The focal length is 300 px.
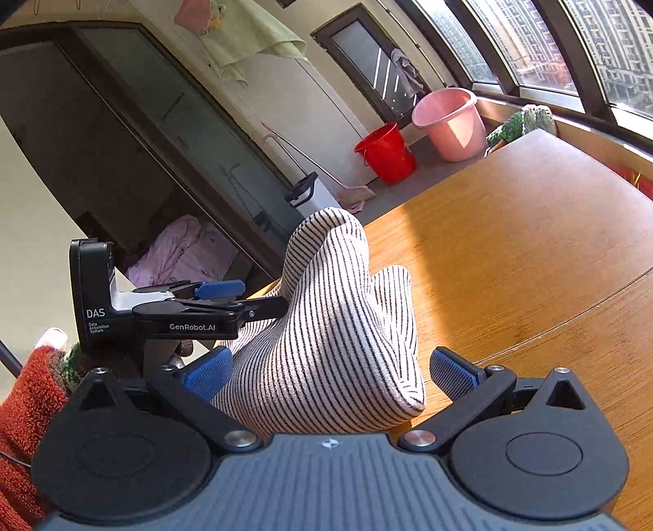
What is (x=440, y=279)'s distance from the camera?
0.24 meters

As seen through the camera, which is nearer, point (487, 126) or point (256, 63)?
point (487, 126)

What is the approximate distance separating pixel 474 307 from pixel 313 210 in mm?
1706

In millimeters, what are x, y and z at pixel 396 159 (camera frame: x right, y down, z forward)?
(422, -759, 1813)

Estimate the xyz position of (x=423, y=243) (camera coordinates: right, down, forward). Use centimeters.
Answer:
(9.3, -3.4, 29.3)

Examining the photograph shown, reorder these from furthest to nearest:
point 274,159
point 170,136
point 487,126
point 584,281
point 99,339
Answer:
point 274,159
point 487,126
point 170,136
point 99,339
point 584,281

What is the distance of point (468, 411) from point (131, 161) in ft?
5.92

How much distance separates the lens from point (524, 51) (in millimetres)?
835

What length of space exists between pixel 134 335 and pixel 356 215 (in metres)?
1.85

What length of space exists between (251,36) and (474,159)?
4.998ft

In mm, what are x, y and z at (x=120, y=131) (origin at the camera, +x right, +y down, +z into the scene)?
(-1138, -788, 1205)

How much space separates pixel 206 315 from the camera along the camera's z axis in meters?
0.20

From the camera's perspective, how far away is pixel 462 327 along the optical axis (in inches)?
7.58

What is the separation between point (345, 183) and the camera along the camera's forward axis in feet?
7.24

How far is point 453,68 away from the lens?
64.86 inches

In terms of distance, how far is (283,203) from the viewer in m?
2.25

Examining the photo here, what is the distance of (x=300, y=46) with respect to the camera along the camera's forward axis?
4.744 ft

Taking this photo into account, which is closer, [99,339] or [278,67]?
[99,339]

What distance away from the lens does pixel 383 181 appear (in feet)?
6.54

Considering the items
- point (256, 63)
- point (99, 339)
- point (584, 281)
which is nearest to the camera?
point (584, 281)

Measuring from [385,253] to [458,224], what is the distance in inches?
3.47

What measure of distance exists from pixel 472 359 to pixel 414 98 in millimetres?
2242

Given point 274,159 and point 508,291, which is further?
point 274,159
